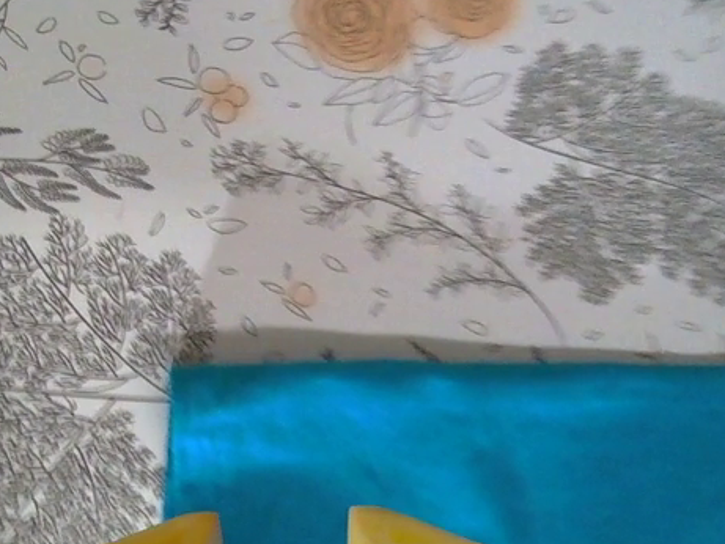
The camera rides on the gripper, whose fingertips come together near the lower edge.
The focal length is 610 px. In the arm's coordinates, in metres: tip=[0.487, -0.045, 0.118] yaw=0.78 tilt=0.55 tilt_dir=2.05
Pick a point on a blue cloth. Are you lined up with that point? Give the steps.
Blue cloth: at (623, 477)
Spot straight below the gripper: (229, 454)
Gap right in the picture: about 0.133 m
Gap up in the picture: about -0.013 m
Picture right, in the arm's axes = (cos(yaw), sin(yaw)) = (cos(0.78), sin(0.78)) = (0.711, 0.703)
Picture up, in the arm's axes = (-sin(yaw), cos(yaw)) = (-0.703, 0.711)
Move = gap right * picture right + gap up * picture up = 0.133 * (0.711, 0.703) + (-0.013) * (-0.703, 0.711) = (0.104, 0.084) m
New position = tip + move = (0.487, -0.045) + (0.104, 0.084) = (0.591, 0.039) m
Distance to move = sqrt(0.104^2 + 0.084^2) = 0.134 m
Lined up (within 0.02 m)? 0.134 >= 0.02, so no
